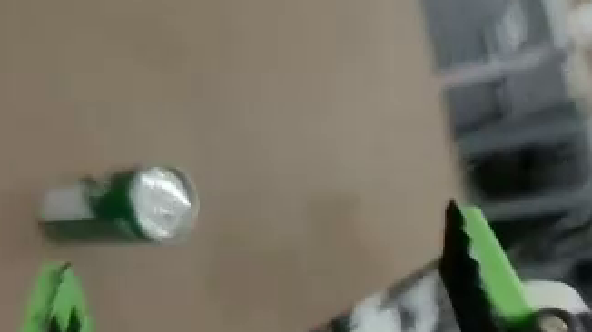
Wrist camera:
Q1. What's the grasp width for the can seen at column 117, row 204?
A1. 4.8 centimetres

